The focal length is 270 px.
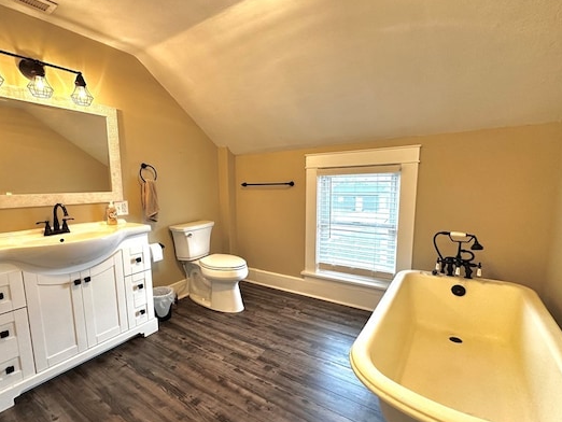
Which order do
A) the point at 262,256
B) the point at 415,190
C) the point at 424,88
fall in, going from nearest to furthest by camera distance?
the point at 424,88, the point at 415,190, the point at 262,256

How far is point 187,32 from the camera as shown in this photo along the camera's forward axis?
1.99 m

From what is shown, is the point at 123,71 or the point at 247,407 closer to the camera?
the point at 247,407

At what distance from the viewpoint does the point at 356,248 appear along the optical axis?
2823 millimetres

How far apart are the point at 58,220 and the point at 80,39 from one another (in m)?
1.38

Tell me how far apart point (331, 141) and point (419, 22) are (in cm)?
121

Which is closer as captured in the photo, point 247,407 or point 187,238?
point 247,407

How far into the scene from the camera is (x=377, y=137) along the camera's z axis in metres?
2.57

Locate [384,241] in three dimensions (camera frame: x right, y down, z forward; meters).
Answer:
(0.96, 0.30, 2.68)

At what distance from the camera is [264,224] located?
10.8 feet

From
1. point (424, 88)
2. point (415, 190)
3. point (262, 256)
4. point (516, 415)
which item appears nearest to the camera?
point (516, 415)

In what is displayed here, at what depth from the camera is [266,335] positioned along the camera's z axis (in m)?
2.22

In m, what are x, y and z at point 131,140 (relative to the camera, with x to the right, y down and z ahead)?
(-1.35, -0.63, 2.38)

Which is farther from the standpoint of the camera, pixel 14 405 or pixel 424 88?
pixel 424 88

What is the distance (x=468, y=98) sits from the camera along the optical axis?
2037mm

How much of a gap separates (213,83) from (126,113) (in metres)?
0.82

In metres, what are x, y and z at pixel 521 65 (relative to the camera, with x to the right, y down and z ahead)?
(1.39, -0.84, 1.77)

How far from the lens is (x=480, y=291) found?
208cm

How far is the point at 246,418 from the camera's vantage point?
142cm

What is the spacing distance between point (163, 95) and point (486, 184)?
2900 millimetres

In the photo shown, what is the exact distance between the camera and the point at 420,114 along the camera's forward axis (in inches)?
88.8

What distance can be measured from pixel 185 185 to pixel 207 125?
28.3 inches

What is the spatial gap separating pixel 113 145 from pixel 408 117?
2.43m
